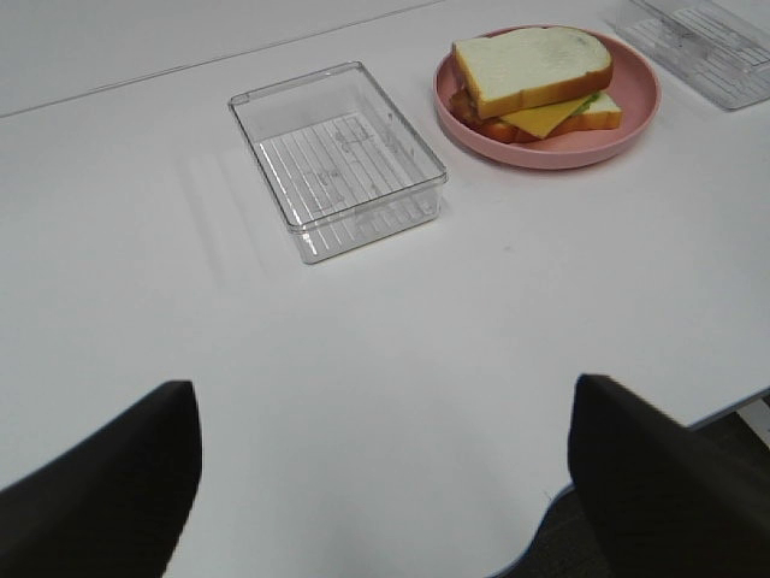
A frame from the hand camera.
- To be centred horizontally in the shot, must the bread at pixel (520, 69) move to the right or to the left?
= left
- The bread at pixel (520, 69) needs to end up where the plate at pixel (634, 87) is; how far left/right, up/down and forward/back should it go by the camera's axes? Give it in metres. Positive means right and up and forward.
= 0.117, -0.007, 0.033
